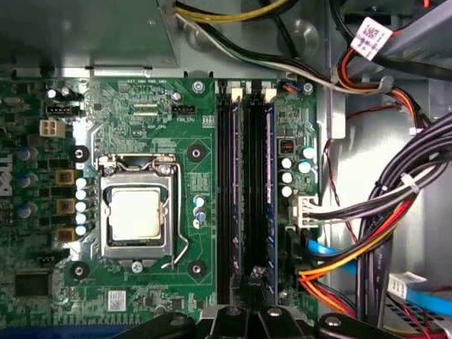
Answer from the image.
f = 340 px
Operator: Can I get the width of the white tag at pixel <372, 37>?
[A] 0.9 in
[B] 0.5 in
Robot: B
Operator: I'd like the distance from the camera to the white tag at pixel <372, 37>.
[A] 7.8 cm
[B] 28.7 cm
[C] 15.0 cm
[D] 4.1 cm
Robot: C
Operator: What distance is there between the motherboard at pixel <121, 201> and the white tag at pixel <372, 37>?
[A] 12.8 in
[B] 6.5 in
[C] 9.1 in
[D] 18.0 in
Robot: B
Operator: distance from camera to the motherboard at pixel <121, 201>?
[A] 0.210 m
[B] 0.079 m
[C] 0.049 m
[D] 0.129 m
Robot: A
